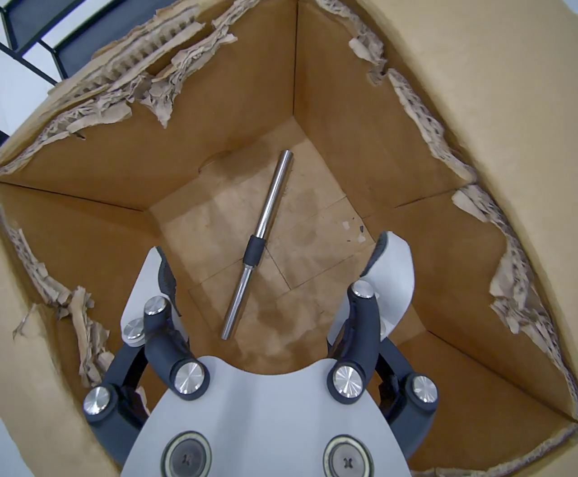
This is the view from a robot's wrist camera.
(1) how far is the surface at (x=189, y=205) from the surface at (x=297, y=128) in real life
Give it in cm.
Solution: 15.5
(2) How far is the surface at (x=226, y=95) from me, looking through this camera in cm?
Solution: 16.1
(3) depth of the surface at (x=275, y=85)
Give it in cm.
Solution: 17.8
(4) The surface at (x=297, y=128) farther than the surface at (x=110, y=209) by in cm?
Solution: 4.0
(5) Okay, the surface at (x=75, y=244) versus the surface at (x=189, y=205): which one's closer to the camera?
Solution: surface at (x=75, y=244)
